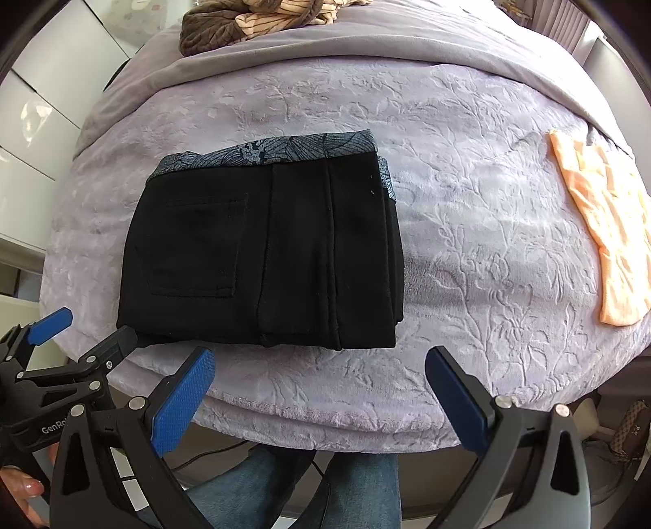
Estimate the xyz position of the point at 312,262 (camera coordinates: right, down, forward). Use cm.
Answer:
(-0.5, -1.0, 17.2)

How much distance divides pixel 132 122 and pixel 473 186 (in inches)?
26.14

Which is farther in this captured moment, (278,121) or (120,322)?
(278,121)

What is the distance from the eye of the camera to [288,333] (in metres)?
0.17

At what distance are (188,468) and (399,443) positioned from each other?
1.31 m

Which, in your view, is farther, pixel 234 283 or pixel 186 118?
pixel 186 118

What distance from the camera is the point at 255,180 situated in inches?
7.73

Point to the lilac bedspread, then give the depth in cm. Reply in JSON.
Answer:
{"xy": [467, 227], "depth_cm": 22.8}

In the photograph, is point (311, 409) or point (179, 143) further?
point (179, 143)

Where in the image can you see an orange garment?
(606, 227)

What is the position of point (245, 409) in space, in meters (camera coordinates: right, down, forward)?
(-0.073, 0.129, 0.213)

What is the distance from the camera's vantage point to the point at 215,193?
19.7 centimetres

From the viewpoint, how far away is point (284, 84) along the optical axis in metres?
0.31

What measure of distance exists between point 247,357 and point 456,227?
9.68 inches

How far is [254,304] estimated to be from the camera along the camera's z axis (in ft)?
0.57

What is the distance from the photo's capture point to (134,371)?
241 mm

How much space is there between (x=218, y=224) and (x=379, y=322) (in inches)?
5.76

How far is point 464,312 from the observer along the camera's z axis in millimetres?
212

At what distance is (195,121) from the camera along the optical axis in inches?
12.68
